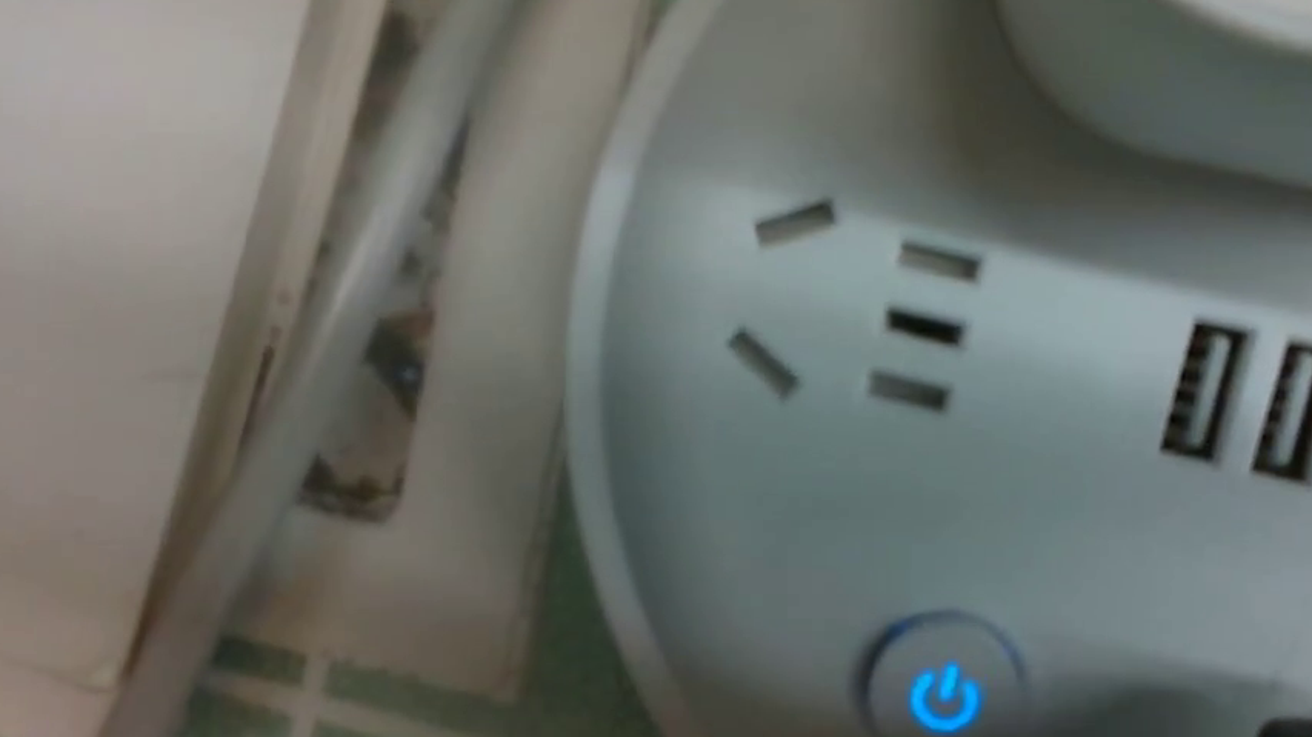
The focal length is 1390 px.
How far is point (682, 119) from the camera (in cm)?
13.2
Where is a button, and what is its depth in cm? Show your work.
Position in the image: (945, 674)
Edges: (866, 682), (1023, 682)
Apparent size = 1023 - 866 = 157 px
Physical size ≈ 1.5 cm
Distance from the camera = focal length * physical size / apparent size = 1390 * 1.5 / 157 = 13.3 cm
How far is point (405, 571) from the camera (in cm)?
16.5
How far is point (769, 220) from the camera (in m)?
0.132
